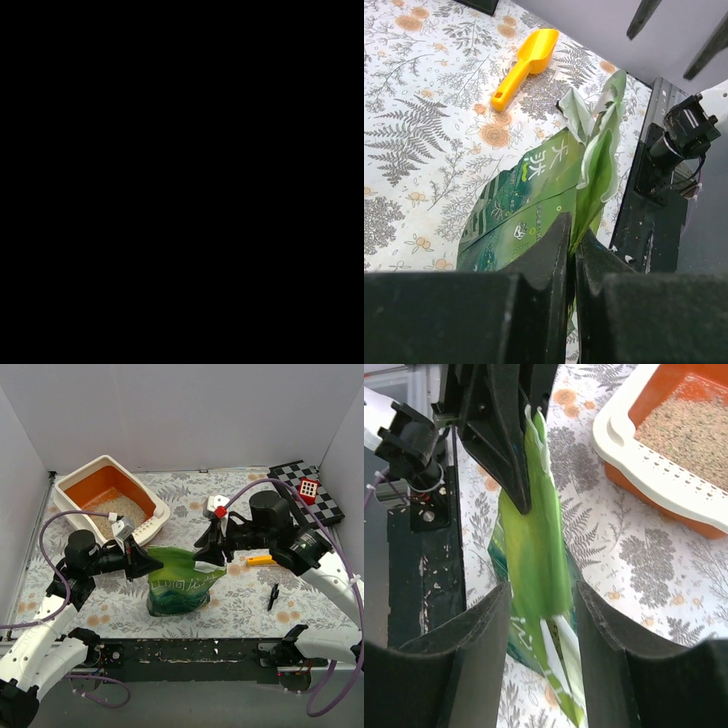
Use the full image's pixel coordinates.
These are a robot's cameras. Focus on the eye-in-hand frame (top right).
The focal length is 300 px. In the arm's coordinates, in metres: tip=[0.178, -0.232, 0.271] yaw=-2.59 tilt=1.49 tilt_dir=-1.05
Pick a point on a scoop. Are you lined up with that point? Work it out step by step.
Scoop: at (524, 66)
Where the gripper would land if lowered straight down: (486, 315)
Error right in the image ≈ -0.014 m (measured in the arm's xy plane; from this camera angle, the point appears right of the landing spot)
Error up in the image ≈ 0.396 m
Image right, in the arm's axes = (cos(yaw), sin(yaw)) = (cos(-2.59), sin(-2.59)) = (-0.852, -0.524)
Image up, in the arm's axes = (-sin(yaw), cos(yaw)) = (0.524, -0.852)
Move = error right × image right + error up × image up = -0.014 × (-0.852, -0.524) + 0.396 × (0.524, -0.852) = (0.219, -0.330) m
New position = tip + move = (0.178, -0.232) + (0.219, -0.330) = (0.397, -0.562) m
Distance to move = √(0.219² + (-0.330)²) = 0.396 m
Lined up (within 0.02 m)? 0.396 ≥ 0.02, so no
